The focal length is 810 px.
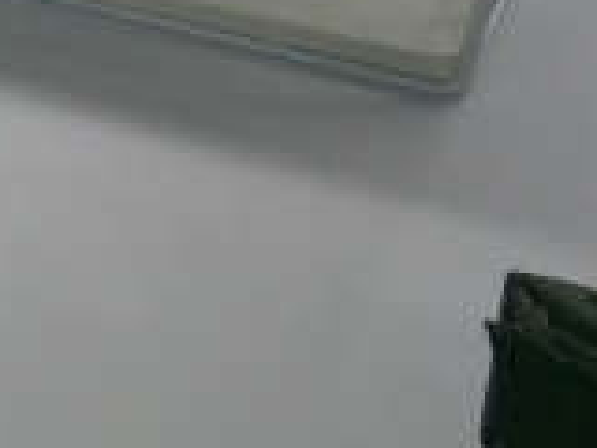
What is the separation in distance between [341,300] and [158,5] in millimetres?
124

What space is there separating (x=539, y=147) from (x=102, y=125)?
0.131m

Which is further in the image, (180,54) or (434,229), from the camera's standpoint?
(180,54)

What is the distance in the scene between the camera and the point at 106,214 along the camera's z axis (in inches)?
9.41

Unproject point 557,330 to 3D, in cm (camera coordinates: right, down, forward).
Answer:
(2.6, 1.1, 9.2)

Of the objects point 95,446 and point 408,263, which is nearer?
point 95,446

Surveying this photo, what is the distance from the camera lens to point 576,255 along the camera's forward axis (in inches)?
9.24

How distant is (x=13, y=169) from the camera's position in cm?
24.9

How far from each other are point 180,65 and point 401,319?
0.377 feet

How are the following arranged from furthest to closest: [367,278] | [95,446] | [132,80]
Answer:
[132,80] → [367,278] → [95,446]

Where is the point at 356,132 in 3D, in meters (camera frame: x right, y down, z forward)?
(0.016, -0.027, 0.258)

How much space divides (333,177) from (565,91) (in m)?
0.074

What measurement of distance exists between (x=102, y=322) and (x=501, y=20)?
0.162 m

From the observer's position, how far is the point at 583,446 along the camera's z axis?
87 millimetres

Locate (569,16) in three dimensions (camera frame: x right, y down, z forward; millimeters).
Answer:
(82, -65, 285)

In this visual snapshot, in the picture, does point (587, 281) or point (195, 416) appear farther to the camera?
point (587, 281)

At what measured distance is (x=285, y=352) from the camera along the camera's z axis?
215 millimetres

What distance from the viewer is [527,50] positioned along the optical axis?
277 millimetres

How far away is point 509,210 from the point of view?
24.3 cm

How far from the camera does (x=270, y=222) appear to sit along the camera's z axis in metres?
0.239

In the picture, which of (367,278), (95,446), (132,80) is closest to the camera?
(95,446)

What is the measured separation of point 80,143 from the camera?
255mm

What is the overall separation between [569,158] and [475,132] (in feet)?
0.085
